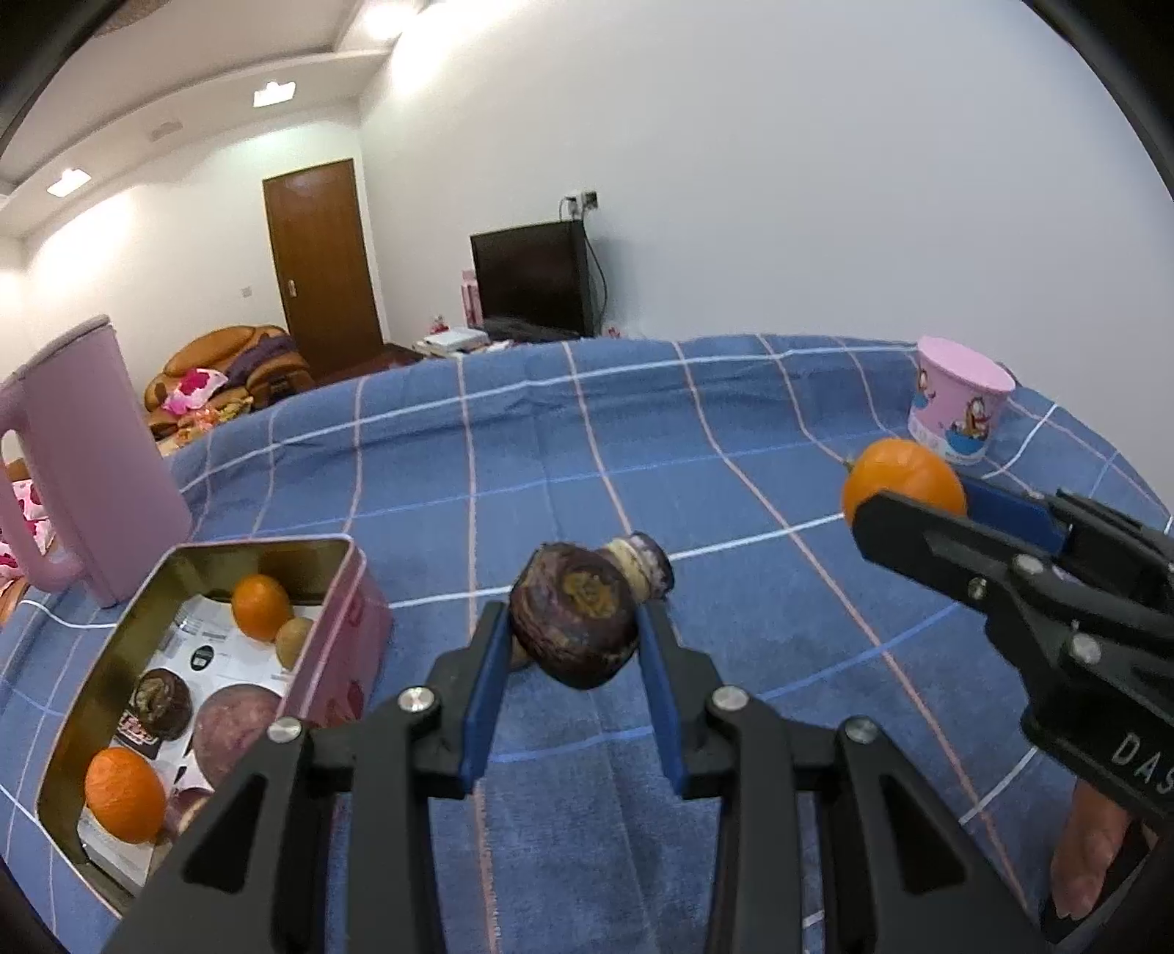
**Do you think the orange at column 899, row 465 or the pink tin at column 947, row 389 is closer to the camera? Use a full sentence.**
Checking the orange at column 899, row 465 against the pink tin at column 947, row 389, the one with less depth is the orange.

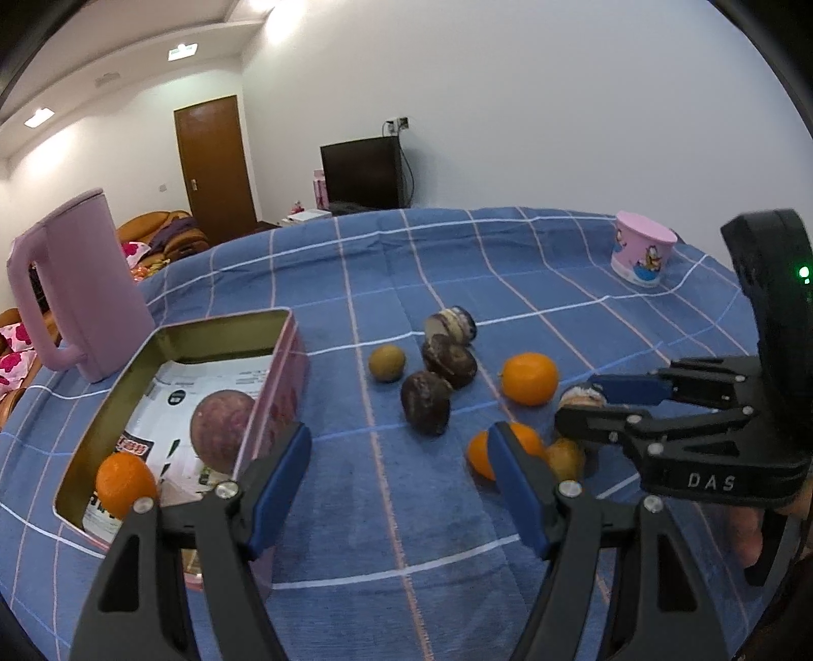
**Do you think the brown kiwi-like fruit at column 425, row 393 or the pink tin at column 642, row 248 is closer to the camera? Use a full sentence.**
Checking the brown kiwi-like fruit at column 425, row 393 against the pink tin at column 642, row 248, the one with less depth is the brown kiwi-like fruit.

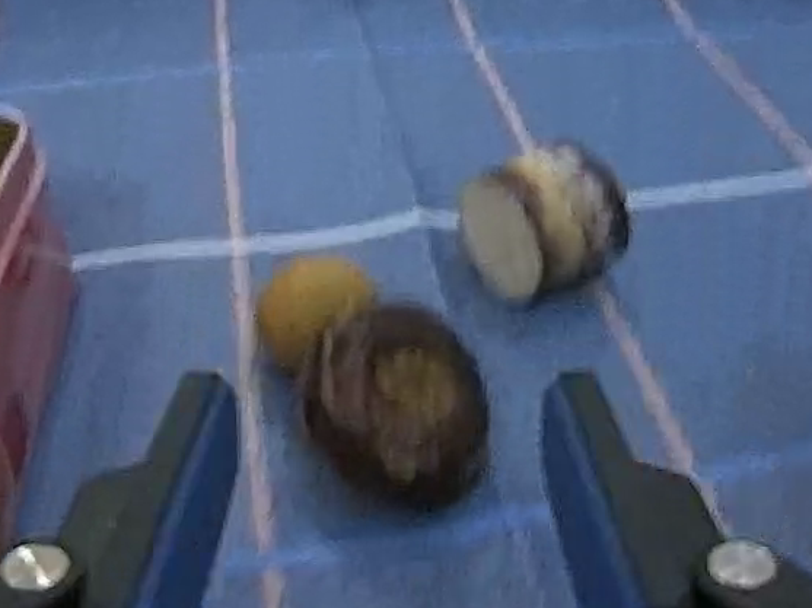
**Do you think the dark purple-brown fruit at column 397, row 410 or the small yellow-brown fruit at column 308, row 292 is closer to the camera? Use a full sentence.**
Checking the dark purple-brown fruit at column 397, row 410 against the small yellow-brown fruit at column 308, row 292, the one with less depth is the dark purple-brown fruit.

